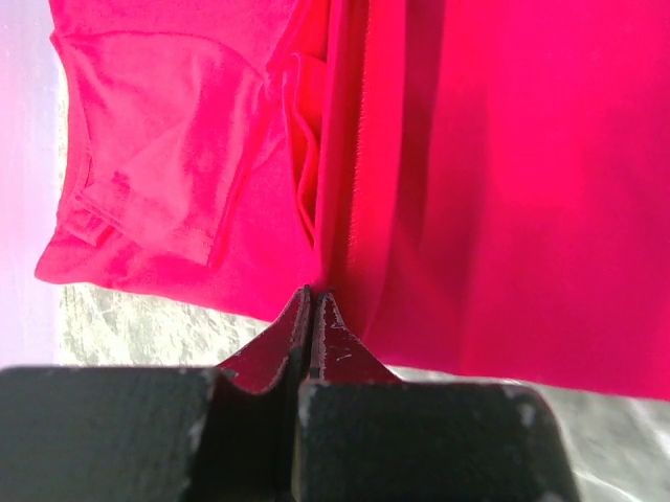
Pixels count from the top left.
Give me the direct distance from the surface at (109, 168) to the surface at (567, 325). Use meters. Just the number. 0.309
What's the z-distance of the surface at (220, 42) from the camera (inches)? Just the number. 9.4
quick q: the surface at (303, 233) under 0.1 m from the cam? no
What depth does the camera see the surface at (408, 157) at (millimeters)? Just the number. 163
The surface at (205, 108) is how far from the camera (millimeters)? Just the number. 242
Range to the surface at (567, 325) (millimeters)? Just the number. 150
